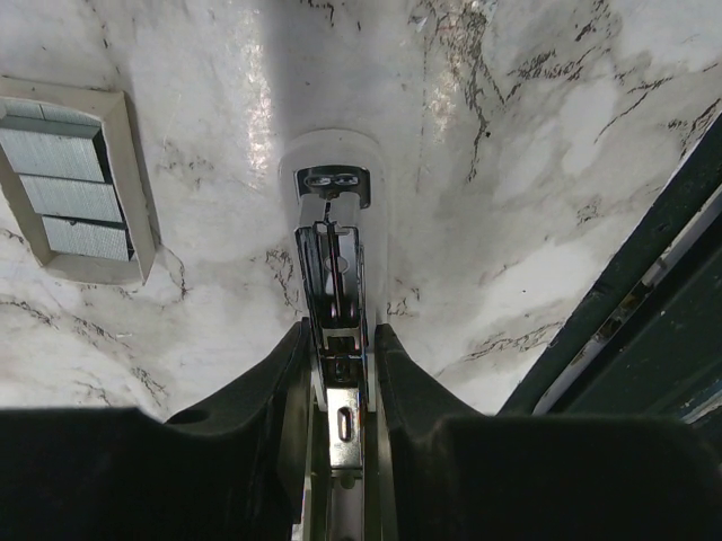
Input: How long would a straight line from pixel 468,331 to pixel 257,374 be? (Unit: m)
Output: 0.10
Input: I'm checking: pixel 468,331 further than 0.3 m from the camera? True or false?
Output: false
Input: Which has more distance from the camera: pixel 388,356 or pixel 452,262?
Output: pixel 452,262
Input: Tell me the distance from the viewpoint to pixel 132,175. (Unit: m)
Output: 0.12
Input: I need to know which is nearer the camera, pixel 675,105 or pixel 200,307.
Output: pixel 675,105
